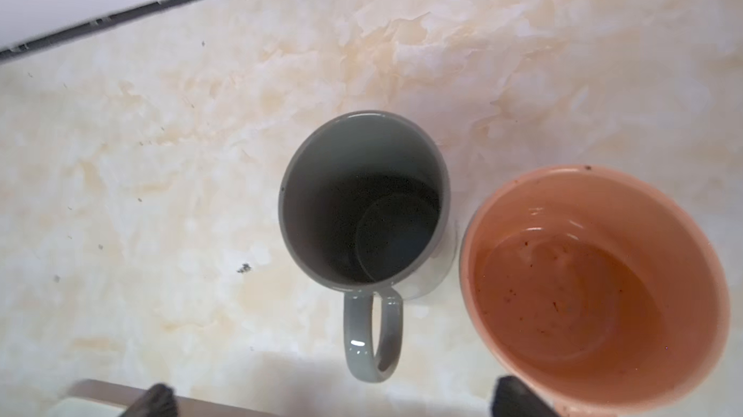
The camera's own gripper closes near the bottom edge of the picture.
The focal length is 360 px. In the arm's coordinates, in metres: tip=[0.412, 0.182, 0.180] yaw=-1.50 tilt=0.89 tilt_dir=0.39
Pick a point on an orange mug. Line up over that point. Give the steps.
Orange mug: pixel (591, 289)
Going straight down, the gripper lands at: (419, 363)
Error right in the image ≈ 0.104 m
Error up in the image ≈ 0.040 m
Image right, in the arm's axes = (cos(yaw), sin(yaw)) = (cos(-1.50), sin(-1.50)) = (0.071, -0.997)
Image up, in the arm's axes = (-sin(yaw), cos(yaw)) = (0.997, 0.071)
Move = error right · image right + error up · image up = 0.104 · (0.071, -0.997) + 0.040 · (0.997, 0.071) = (0.047, -0.101) m
Goal = tip + move = (0.412, 0.182) + (0.047, -0.101) = (0.459, 0.081) m
Distance to move = √(0.047² + (-0.101)²) = 0.111 m
Lined up before moving (within 0.02 m)? 0.111 ≥ 0.02, so no
